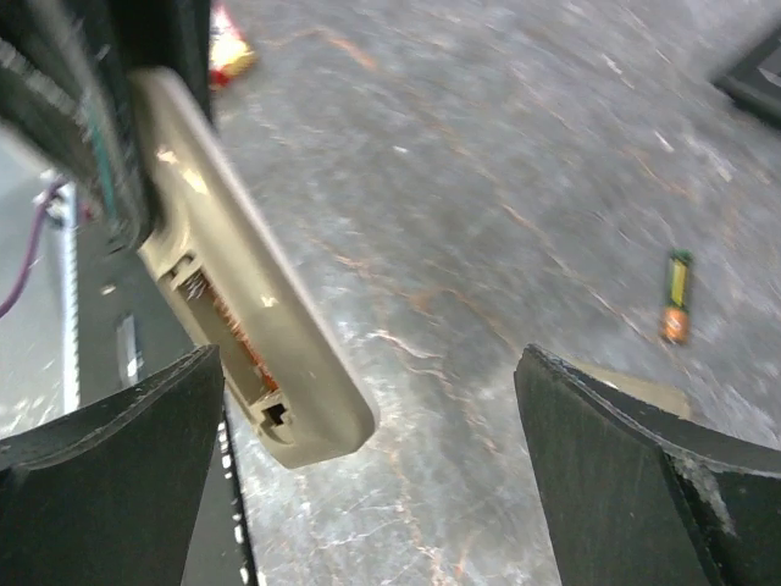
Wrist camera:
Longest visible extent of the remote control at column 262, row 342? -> Somewhere around 4.4 inches.
